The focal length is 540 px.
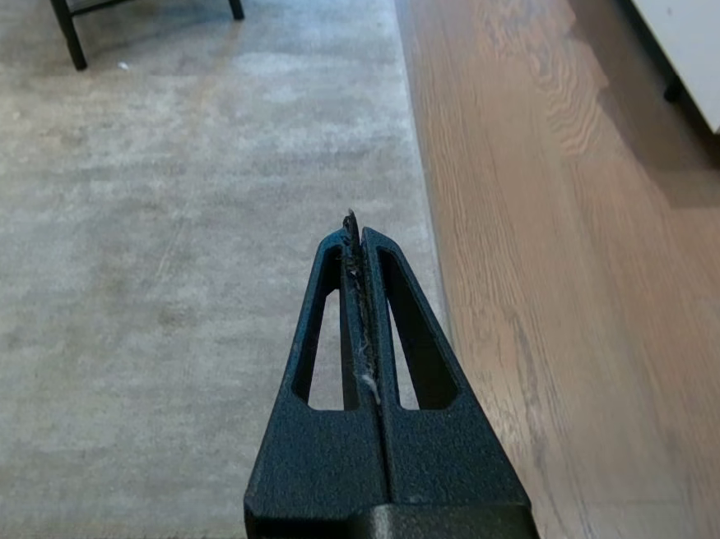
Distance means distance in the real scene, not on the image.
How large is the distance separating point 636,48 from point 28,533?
1.469 meters

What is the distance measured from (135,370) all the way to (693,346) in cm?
84.8

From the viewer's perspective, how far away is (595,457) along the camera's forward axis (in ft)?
2.462

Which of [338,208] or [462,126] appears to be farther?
[462,126]

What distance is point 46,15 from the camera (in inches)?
51.14

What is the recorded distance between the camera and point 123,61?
3.938 feet

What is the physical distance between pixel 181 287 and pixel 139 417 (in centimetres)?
22.5

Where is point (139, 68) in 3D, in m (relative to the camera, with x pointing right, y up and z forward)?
(-0.509, 0.464, 1.186)

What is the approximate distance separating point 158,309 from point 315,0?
3.034 feet

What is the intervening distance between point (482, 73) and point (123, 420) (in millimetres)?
999

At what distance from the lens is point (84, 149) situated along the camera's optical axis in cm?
104.2

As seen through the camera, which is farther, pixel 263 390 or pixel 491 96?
pixel 491 96

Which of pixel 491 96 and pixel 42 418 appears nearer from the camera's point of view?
pixel 42 418

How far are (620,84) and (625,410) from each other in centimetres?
74.1

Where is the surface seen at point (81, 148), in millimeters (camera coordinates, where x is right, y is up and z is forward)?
(-571, 249, 1044)

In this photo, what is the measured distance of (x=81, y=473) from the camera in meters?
0.705

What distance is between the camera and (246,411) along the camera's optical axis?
0.761 m

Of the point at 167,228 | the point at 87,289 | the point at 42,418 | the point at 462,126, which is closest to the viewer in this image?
the point at 42,418

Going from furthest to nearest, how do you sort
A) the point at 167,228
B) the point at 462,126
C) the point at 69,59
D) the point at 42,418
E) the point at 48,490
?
the point at 69,59 > the point at 462,126 > the point at 167,228 > the point at 42,418 > the point at 48,490

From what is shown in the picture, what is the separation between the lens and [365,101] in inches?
44.71

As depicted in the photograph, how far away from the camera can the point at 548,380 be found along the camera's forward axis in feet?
2.656

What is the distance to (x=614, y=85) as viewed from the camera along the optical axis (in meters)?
1.185

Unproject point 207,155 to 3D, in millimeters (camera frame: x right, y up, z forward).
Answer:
(-305, 227, 1040)
